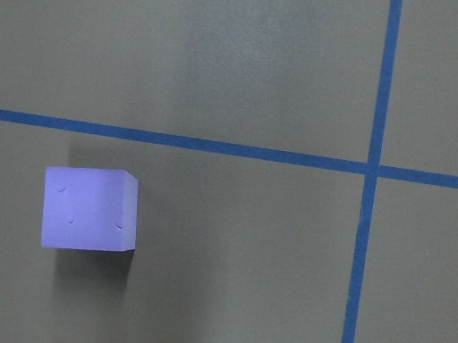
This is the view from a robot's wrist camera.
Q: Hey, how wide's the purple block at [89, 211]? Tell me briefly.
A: The purple block at [89, 211] is roughly 7.7cm across.
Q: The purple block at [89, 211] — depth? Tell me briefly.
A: Looking through the camera, the purple block at [89, 211] is about 30.5cm away.
